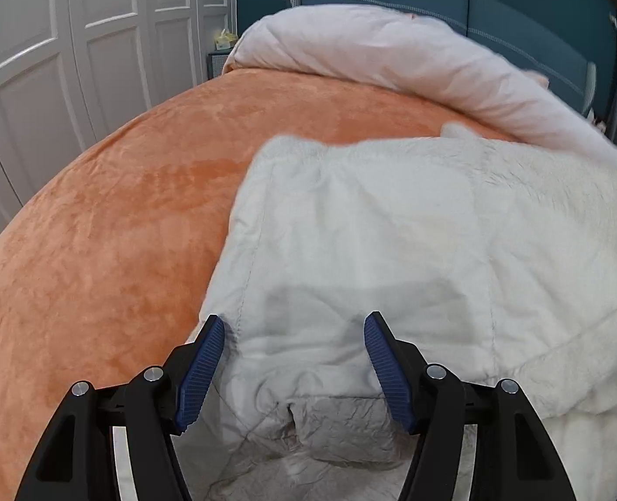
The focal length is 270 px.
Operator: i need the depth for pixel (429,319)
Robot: 12.9cm
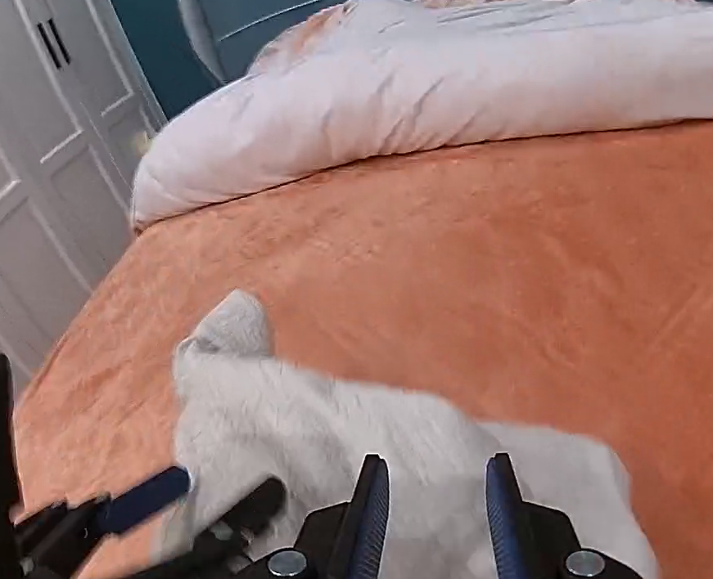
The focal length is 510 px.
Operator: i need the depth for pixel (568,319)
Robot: 46.2cm
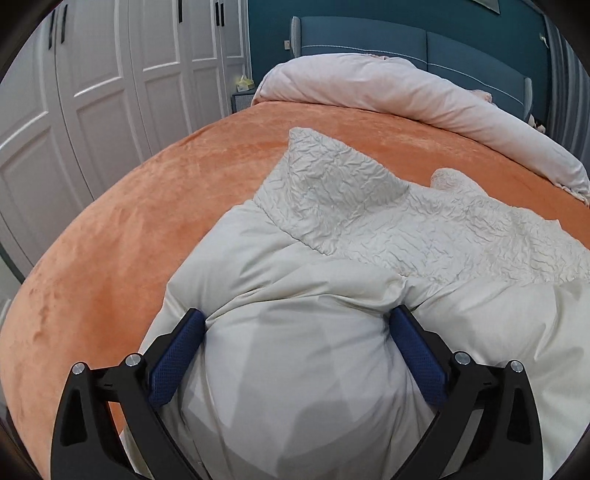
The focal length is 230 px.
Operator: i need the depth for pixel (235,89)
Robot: 144.3cm
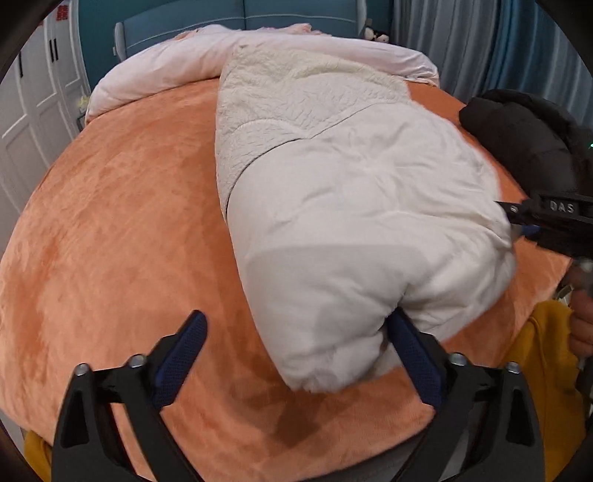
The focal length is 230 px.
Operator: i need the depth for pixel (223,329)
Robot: 15.6cm
